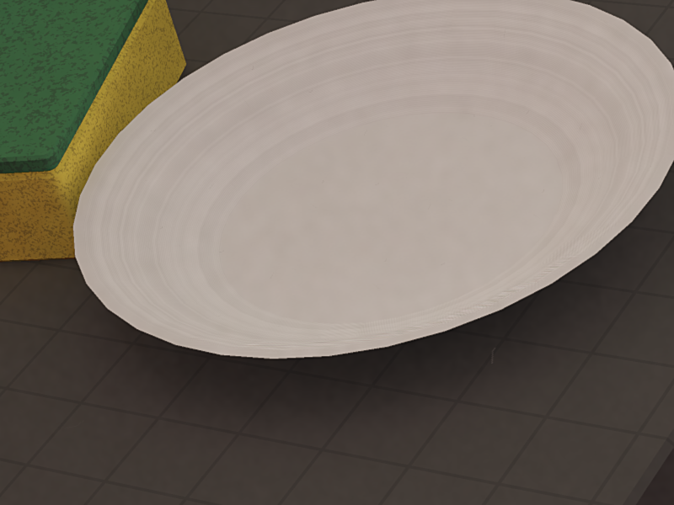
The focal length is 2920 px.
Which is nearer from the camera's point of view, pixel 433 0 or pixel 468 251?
pixel 468 251

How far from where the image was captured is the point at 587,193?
0.844 m

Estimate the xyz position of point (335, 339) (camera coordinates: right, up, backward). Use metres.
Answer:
(0.000, -0.024, -0.808)

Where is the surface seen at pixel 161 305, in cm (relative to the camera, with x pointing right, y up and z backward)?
(-5.0, -1.5, -83.6)

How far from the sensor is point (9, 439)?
0.830m

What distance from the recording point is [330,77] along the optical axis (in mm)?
922

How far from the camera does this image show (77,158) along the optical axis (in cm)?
88.9

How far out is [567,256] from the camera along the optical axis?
2.641ft

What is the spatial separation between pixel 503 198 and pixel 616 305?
64 mm

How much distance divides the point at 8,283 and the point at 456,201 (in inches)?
5.58

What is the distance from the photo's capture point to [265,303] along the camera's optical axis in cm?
84.6

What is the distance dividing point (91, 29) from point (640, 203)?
0.690 ft

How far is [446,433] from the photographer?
78.4cm

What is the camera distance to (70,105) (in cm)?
89.3

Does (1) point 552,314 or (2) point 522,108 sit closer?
(1) point 552,314

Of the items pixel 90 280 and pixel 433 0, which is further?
pixel 433 0

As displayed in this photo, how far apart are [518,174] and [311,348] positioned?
0.110 m

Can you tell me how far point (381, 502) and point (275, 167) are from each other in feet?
0.548

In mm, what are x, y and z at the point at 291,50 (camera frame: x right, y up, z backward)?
(-14, 64, -927)

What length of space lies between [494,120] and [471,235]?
5.9cm

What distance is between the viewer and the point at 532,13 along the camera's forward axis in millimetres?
907
